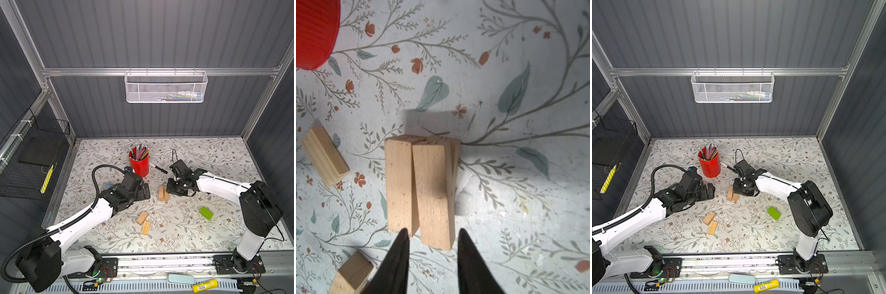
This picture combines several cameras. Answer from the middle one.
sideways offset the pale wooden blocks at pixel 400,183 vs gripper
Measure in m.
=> 0.024 m to the left
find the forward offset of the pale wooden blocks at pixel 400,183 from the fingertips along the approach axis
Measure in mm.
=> 39 mm
